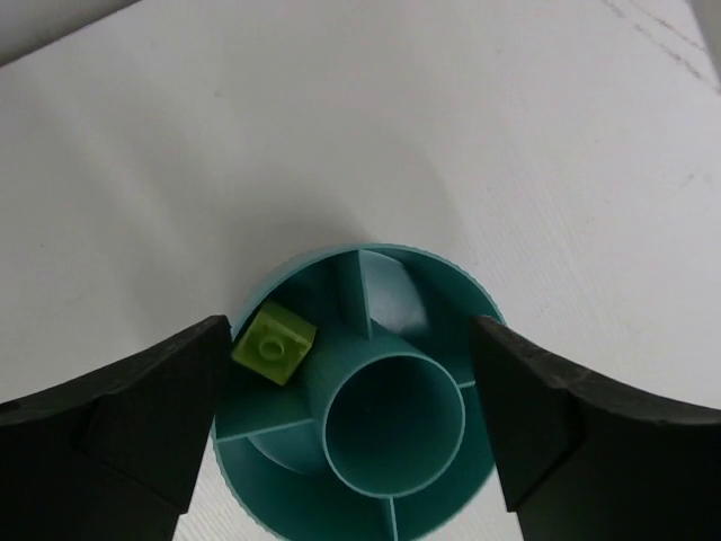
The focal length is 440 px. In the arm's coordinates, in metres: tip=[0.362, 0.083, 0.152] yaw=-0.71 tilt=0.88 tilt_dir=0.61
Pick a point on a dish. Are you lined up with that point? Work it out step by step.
Dish: pixel (389, 514)
Going straight down, the gripper lands at: (295, 295)
Gap right in the image ≈ 0.034 m
Gap up in the image ≈ -0.103 m
Image right, in the arm's axes = (cos(yaw), sin(yaw)) = (cos(-0.71), sin(-0.71)) = (0.758, -0.652)
Image up, in the arm's axes = (-sin(yaw), cos(yaw)) = (0.652, 0.758)
Move = gap right · image right + gap up · image up = 0.034 · (0.758, -0.652) + (-0.103) · (0.652, 0.758) = (-0.041, -0.100) m
Target = tip + move = (0.362, 0.083) + (-0.041, -0.100) = (0.321, -0.017) m
Distance to move = √((-0.041)² + (-0.100)²) = 0.108 m
Lined up (within 0.02 m)? 0.108 ≥ 0.02, so no
